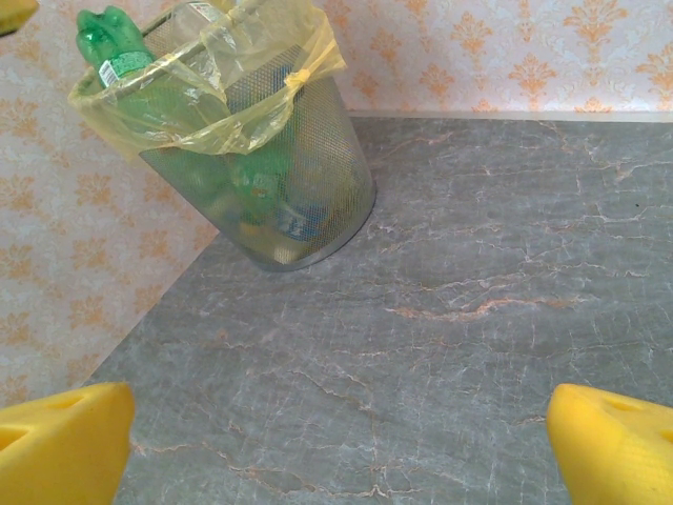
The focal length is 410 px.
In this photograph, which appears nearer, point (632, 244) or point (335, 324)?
point (632, 244)

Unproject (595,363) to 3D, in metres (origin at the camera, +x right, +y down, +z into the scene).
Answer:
(0.195, 0.088, 0.312)

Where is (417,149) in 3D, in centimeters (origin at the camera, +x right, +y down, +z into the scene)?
(11.0, -14.1, 58.5)

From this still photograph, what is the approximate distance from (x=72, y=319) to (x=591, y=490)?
0.701 m

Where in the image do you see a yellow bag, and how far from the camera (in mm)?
(264, 100), 352 mm

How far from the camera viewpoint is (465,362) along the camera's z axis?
35.7 centimetres

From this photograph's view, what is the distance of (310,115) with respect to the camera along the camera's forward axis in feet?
1.393

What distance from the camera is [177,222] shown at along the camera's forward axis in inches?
27.40

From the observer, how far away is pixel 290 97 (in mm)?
365

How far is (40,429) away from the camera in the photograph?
69mm

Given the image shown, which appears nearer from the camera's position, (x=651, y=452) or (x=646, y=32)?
(x=651, y=452)

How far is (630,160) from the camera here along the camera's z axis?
0.419 m

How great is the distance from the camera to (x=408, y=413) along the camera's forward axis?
1.145 ft

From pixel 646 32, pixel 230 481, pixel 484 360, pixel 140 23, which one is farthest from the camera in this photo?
pixel 140 23

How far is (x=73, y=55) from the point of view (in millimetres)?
540

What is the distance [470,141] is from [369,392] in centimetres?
35.5

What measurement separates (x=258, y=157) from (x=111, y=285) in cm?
38.7

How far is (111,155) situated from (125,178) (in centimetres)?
3.8
